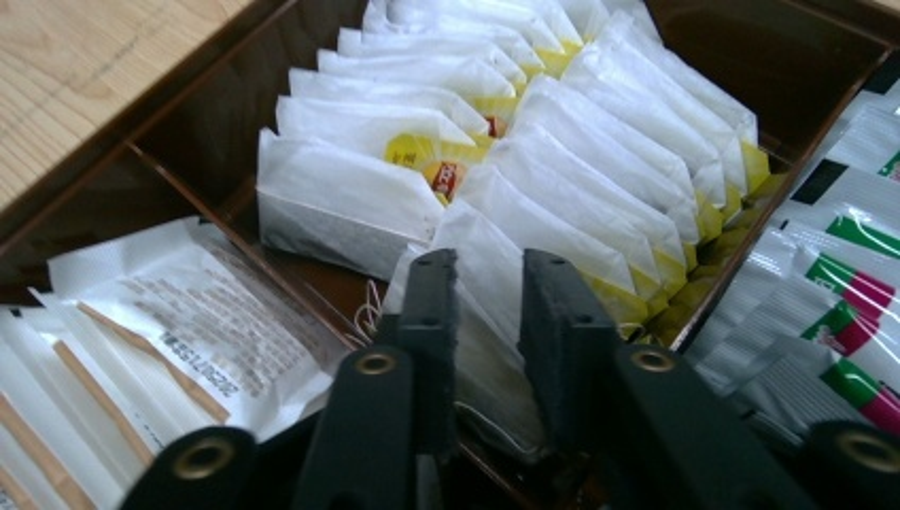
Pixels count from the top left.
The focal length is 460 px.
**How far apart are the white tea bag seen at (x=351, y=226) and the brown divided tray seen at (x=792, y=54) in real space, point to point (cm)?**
12.3 cm.

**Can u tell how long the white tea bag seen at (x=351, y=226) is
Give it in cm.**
5.4 cm.

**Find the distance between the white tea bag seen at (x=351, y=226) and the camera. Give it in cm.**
13.5 cm.

